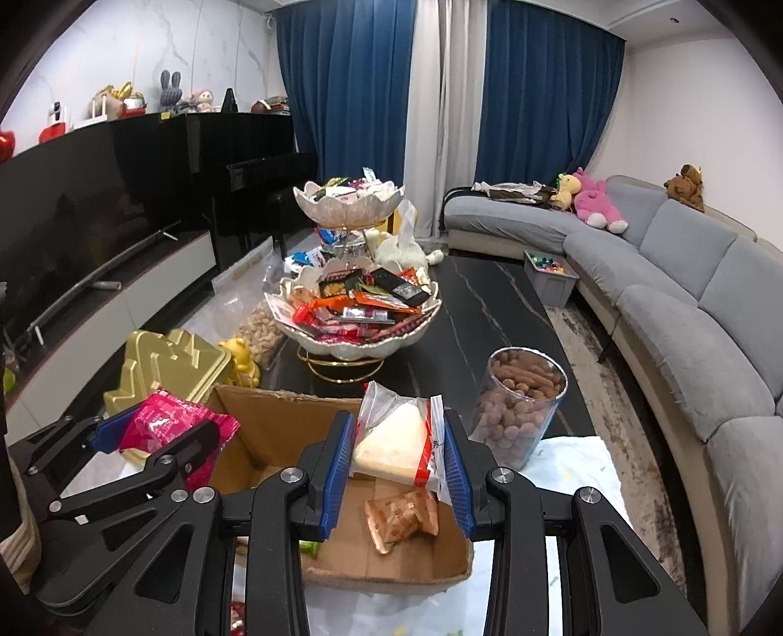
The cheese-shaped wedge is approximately 2 centimeters in width.
